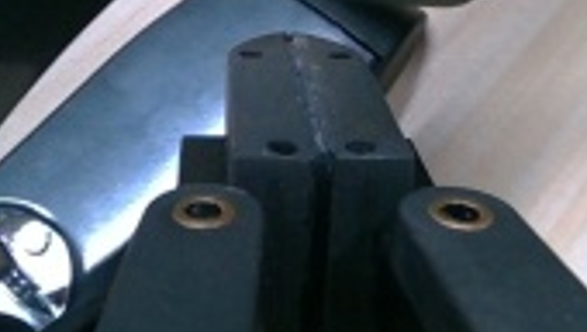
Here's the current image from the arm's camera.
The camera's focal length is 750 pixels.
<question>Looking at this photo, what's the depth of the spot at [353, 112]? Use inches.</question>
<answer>About 3.6 inches.</answer>
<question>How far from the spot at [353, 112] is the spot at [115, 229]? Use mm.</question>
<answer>About 65 millimeters.</answer>
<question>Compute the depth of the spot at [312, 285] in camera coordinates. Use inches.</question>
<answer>About 3.4 inches.</answer>
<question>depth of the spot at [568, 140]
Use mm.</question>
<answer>About 168 millimeters.</answer>
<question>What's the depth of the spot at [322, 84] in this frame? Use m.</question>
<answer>About 0.099 meters.</answer>
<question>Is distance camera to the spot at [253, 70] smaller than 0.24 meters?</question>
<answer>Yep.</answer>
